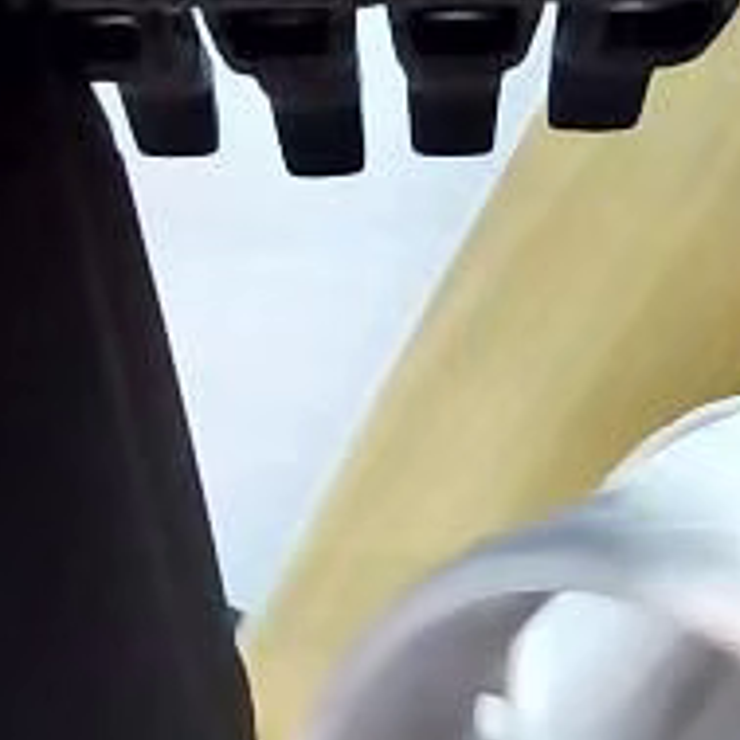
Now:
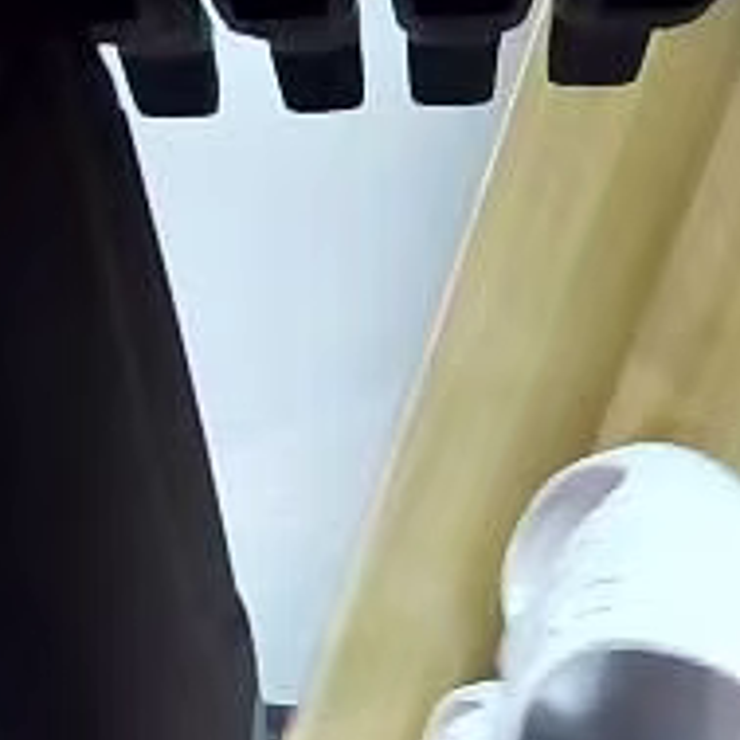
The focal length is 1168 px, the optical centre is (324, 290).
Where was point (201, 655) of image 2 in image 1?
on the gripper
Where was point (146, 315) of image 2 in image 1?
on the gripper
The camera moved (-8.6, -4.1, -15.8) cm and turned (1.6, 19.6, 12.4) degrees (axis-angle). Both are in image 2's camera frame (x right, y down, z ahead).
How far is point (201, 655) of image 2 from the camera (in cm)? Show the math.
In image 1: it moves with the camera, so can't triangulate
Depth by eye ≈ 6.2 cm
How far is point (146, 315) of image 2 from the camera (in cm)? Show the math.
In image 1: it moves with the camera, so can't triangulate
Depth by eye ≈ 6.0 cm
